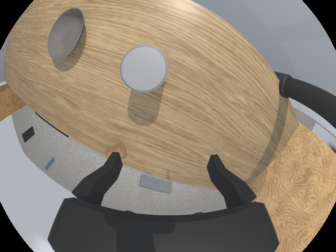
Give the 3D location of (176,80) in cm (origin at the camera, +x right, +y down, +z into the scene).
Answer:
(2.1, -11.0, 25.8)

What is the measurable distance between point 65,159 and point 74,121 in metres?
2.460

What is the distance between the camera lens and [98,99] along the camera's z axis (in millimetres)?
274

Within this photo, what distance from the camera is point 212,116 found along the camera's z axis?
0.304 meters

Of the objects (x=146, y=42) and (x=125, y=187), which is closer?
(x=146, y=42)

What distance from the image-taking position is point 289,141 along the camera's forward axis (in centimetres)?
36.0

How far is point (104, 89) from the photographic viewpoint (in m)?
0.262

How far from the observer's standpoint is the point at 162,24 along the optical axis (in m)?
0.191

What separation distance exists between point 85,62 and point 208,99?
35.1 centimetres

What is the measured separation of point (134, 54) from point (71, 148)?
2256 mm

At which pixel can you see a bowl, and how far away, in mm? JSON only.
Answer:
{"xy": [72, 40], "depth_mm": 177}

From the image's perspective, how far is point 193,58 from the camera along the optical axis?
232mm

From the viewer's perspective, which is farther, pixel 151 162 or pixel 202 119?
pixel 151 162

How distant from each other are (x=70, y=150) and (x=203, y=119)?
2.334 meters

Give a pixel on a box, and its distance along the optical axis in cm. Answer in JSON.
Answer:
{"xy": [116, 148], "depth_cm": 31.9}

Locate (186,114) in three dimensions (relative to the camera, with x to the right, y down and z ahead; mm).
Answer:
(49, -31, 300)

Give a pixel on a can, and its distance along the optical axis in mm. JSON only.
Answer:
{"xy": [143, 68], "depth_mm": 147}

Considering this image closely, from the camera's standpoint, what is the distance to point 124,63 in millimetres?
141

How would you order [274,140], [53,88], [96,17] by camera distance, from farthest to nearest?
1. [274,140]
2. [53,88]
3. [96,17]

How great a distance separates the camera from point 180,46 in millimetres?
219
